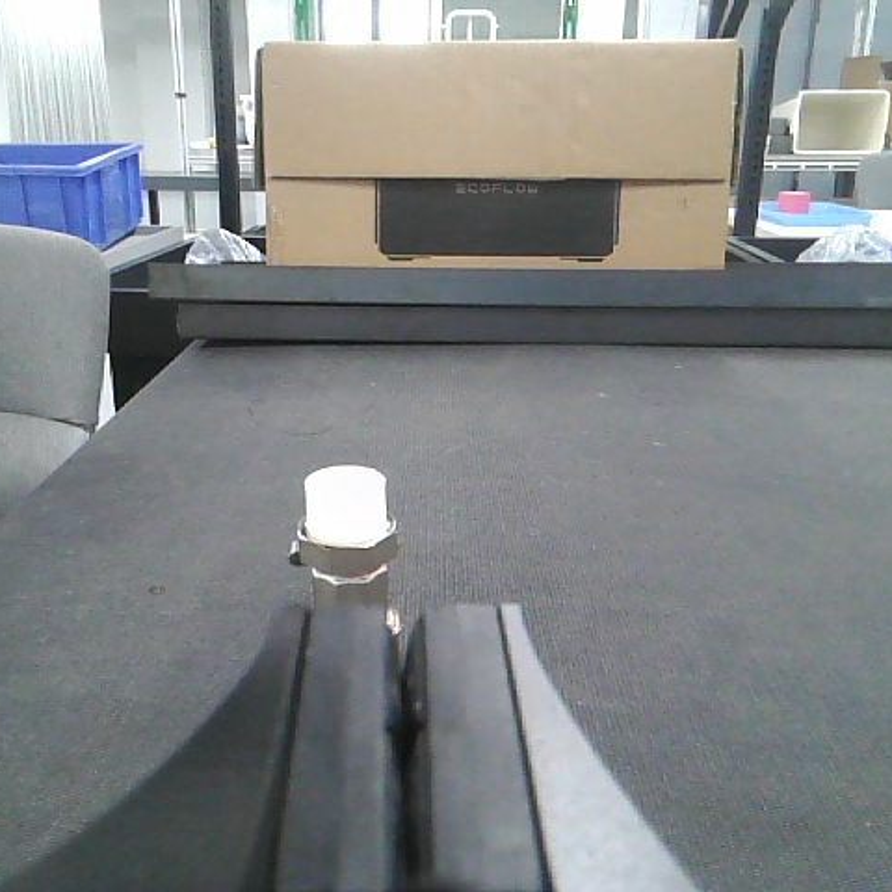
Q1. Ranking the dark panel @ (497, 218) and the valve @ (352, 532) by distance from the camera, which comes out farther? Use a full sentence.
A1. Depth comparison of the dark panel @ (497, 218) and the valve @ (352, 532): the farther is the dark panel.

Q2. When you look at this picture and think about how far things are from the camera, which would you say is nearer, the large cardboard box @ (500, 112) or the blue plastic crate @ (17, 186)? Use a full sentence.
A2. Between the large cardboard box @ (500, 112) and the blue plastic crate @ (17, 186), the lens is nearest to the large cardboard box.

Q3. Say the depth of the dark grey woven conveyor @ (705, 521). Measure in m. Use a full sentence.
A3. The dark grey woven conveyor @ (705, 521) lies at roughly 0.550 m from the camera.

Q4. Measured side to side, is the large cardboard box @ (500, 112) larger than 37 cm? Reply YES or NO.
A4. NO

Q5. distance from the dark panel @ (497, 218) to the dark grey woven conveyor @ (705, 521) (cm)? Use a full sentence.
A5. A straight line from the dark panel @ (497, 218) to the dark grey woven conveyor @ (705, 521) would be 42.1 cm long.

